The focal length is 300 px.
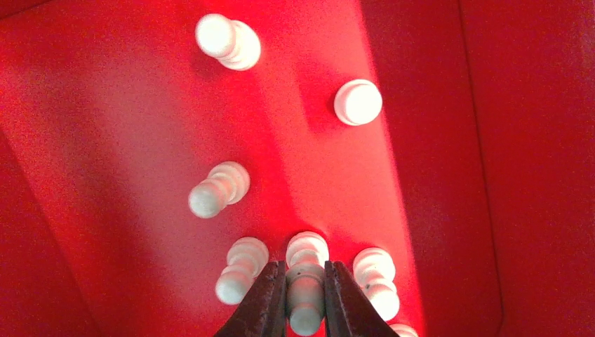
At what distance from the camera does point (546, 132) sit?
72mm

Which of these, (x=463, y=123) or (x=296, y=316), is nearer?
(x=296, y=316)

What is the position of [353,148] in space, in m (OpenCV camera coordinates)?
(0.021, -0.007, 0.113)

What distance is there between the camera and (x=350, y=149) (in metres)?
0.114

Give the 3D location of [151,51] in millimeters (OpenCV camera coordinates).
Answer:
(-55, -43, 112)

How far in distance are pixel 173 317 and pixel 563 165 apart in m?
0.157

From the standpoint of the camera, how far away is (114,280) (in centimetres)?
13.9

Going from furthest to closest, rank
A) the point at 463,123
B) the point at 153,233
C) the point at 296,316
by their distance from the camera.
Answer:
1. the point at 153,233
2. the point at 463,123
3. the point at 296,316

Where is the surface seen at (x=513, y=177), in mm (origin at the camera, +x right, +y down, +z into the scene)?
(65, 3, 91)

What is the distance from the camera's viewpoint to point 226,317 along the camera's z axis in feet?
0.453

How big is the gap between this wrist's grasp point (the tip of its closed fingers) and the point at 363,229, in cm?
3.7

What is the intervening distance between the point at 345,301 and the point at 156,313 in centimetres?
11.5

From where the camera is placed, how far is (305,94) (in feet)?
0.362

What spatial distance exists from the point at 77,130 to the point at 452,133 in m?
0.146

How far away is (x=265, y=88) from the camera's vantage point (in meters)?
0.111

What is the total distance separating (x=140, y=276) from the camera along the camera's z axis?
0.451 feet

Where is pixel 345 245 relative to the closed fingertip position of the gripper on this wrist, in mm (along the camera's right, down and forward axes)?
(17, -3, 28)

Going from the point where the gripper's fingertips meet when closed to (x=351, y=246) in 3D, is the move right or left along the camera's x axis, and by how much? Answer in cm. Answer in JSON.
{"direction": "right", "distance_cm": 1.9}

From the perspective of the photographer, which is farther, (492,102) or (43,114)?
(43,114)

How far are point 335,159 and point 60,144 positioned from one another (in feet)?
0.373

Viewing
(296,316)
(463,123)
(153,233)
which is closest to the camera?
(296,316)

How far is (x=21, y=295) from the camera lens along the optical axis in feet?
0.392

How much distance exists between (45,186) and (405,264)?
6.18 inches

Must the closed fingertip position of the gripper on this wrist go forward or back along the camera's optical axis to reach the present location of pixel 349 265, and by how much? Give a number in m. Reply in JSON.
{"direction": "forward", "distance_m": 0.030}

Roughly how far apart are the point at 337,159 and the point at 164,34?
7.9cm

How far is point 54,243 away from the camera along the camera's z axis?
13.7cm

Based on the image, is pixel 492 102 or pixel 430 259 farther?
pixel 430 259
